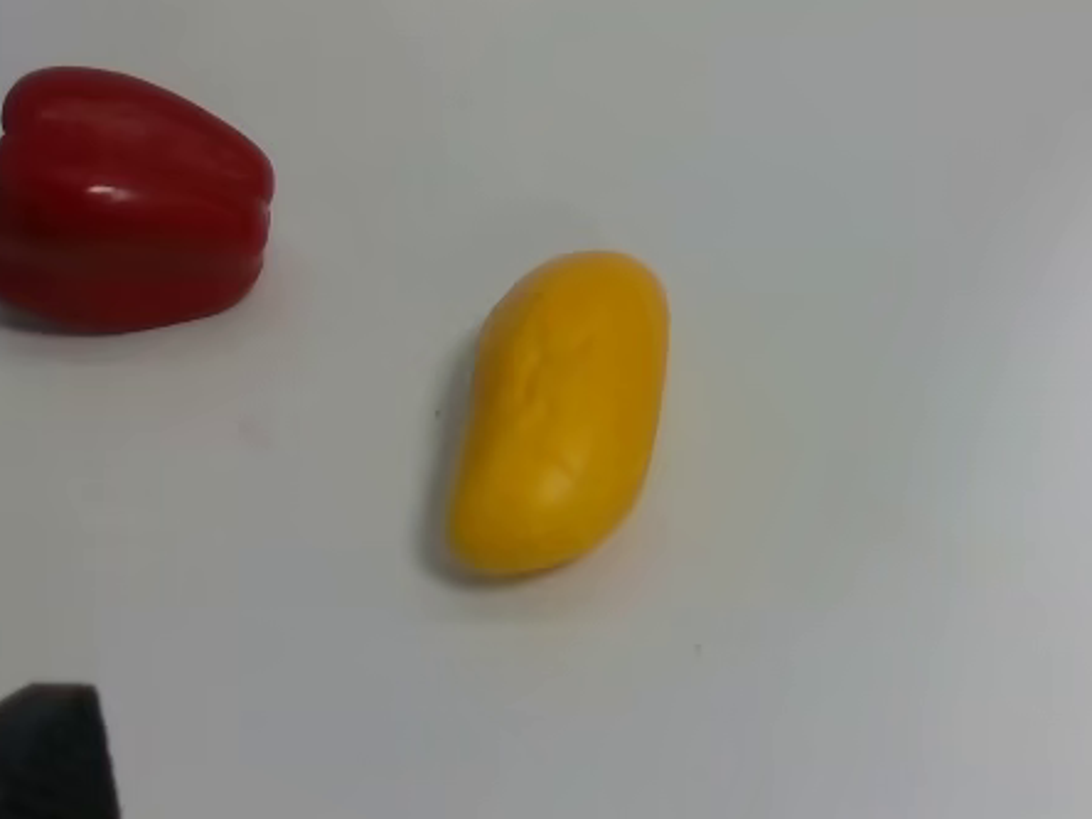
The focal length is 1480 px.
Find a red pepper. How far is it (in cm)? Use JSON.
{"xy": [124, 220], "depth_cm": 44.7}
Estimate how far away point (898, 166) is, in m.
0.567
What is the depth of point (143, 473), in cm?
45.6
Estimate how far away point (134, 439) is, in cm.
46.4
